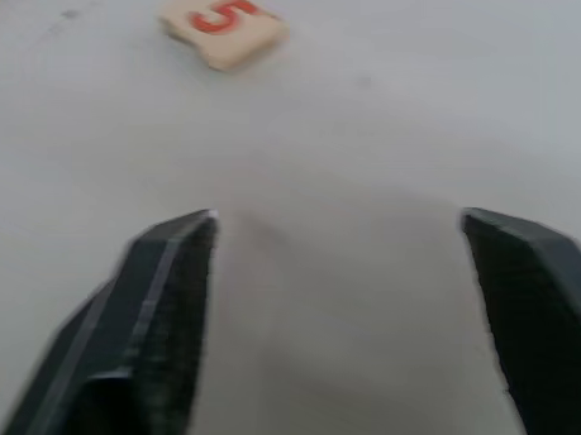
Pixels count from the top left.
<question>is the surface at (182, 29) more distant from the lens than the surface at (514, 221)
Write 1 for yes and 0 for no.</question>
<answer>1</answer>
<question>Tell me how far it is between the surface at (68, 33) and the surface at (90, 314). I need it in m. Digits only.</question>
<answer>0.118</answer>
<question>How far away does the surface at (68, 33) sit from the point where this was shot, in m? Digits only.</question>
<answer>0.150</answer>
